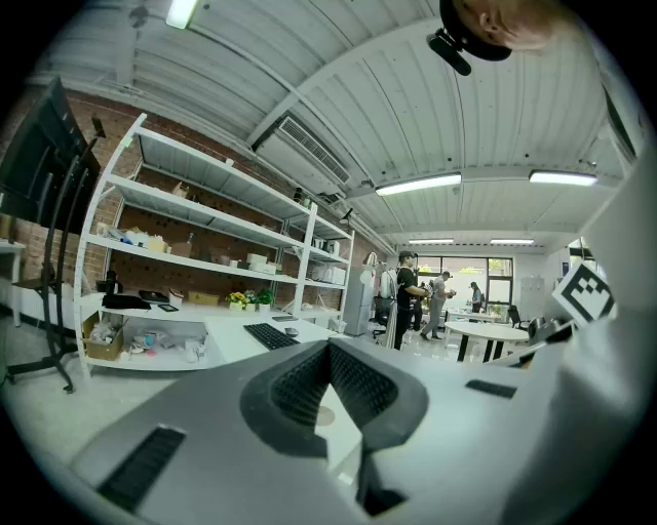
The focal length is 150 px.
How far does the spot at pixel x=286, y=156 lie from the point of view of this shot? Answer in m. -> 1.82 metres
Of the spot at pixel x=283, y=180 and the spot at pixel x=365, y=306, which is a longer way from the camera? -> the spot at pixel x=365, y=306
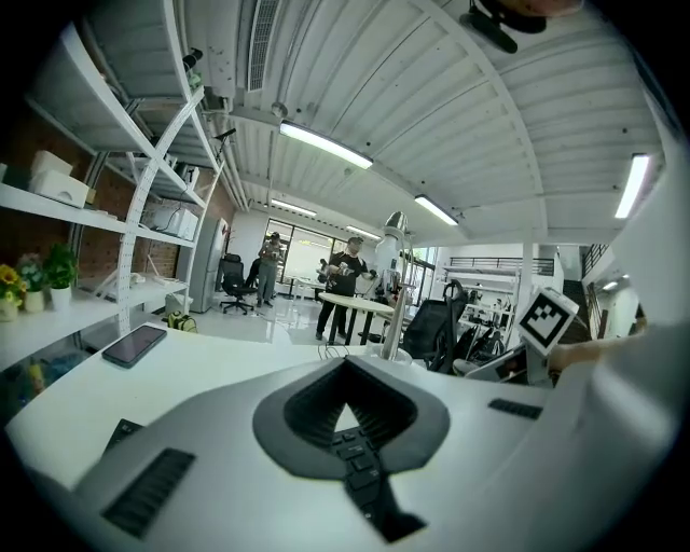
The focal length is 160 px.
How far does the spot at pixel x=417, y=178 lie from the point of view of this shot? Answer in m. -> 2.45 metres
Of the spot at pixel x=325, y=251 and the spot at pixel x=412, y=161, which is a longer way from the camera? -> the spot at pixel x=325, y=251
